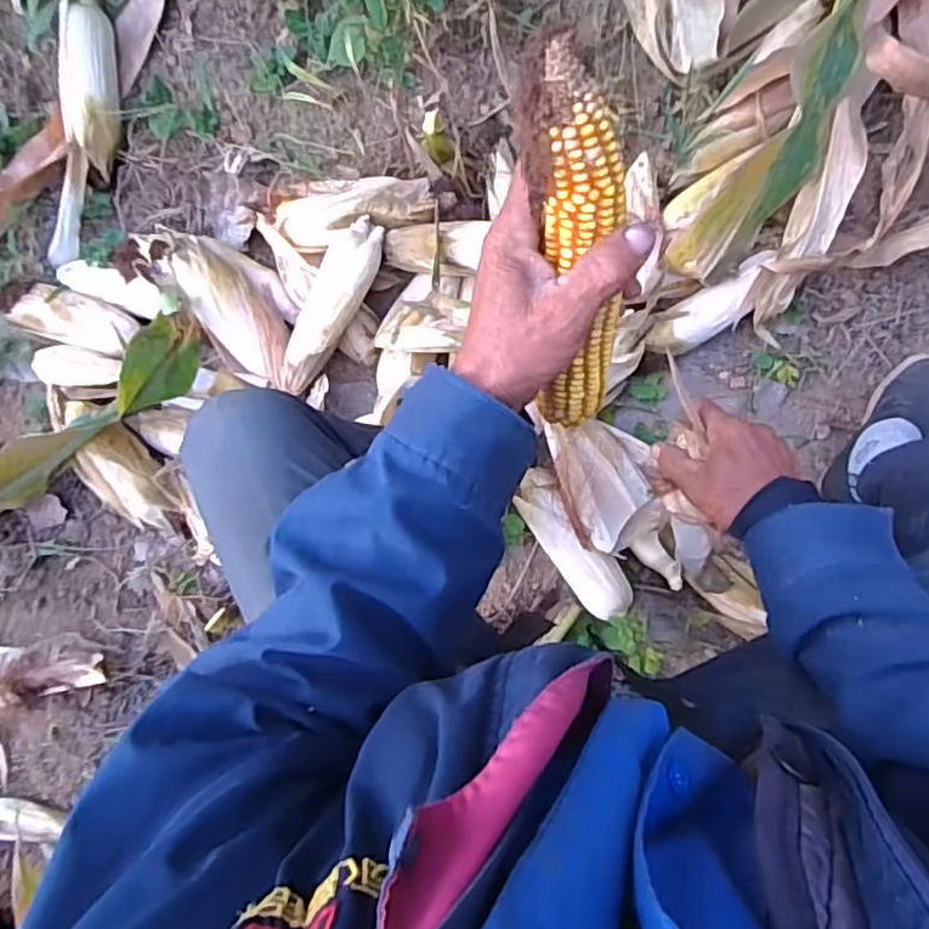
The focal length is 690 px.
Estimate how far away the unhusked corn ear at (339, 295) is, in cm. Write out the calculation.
Edge pixels: (372, 223), (287, 392)
Actual size ≈ 25.4 cm
Apparent size = √((372 - 287)² + (392 - 223)²) = 189 px
Distance = focal length × actual size / apparent size = 690 × 25.4 / 189 = 92.7 cm
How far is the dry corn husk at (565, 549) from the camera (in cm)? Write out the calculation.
Edge pixels: (525, 474), (623, 615)
Actual size ≈ 22.5 cm
Apparent size = √((623 - 525)² + (615 - 474)²) = 172 px
Distance = focal length × actual size / apparent size = 690 × 22.5 / 172 = 90.3 cm
